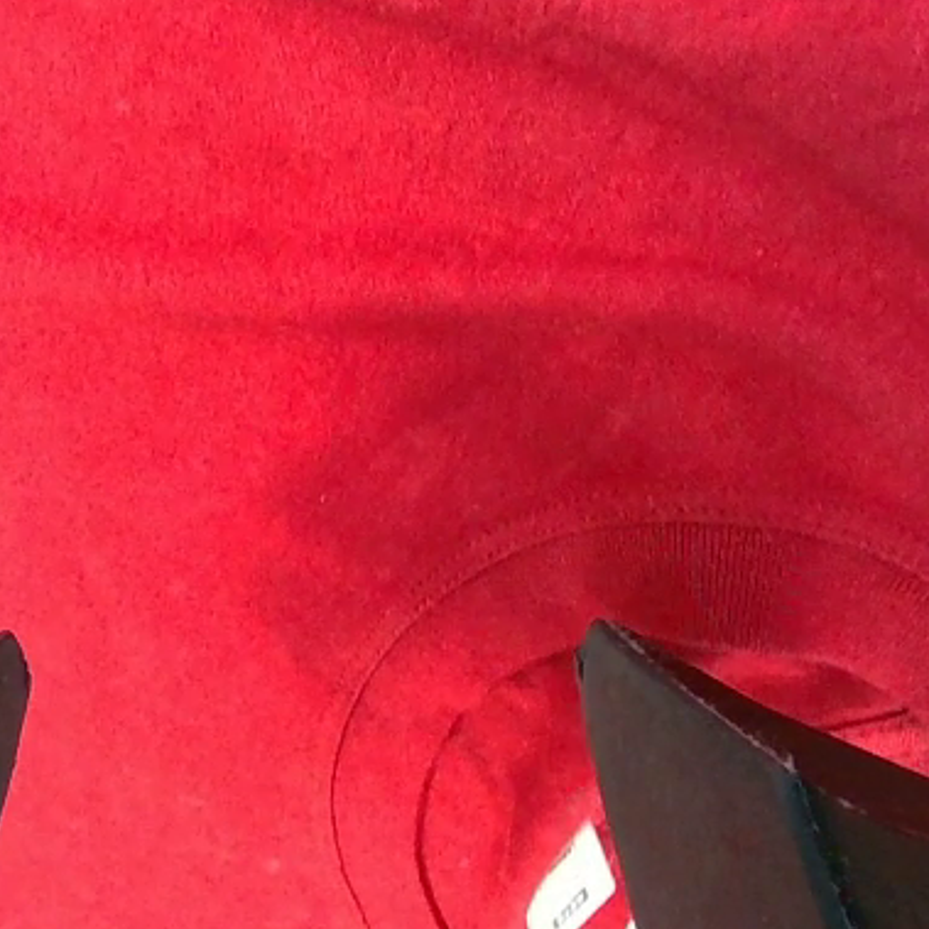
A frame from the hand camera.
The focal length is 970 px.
So if I just push forward from here, do I pass within 4 cm of the red cloth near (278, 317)?
(a) Yes
(b) No
Answer: (a)
how much further does the gripper need to advance to be level with the red cloth
(a) 5 cm
(b) 8 cm
Answer: (a)
Is it a move to the right to line the TCP up with the white label near (579, 886)?
(a) Yes
(b) No
Answer: (a)
